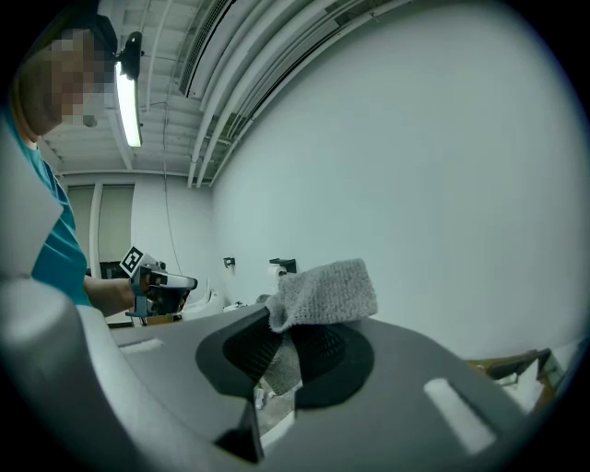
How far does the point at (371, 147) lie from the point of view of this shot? approx. 515 mm
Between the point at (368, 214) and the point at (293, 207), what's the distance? approx. 472 mm
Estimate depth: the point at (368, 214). approx. 550 mm
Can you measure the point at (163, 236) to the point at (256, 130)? approx. 2397 mm
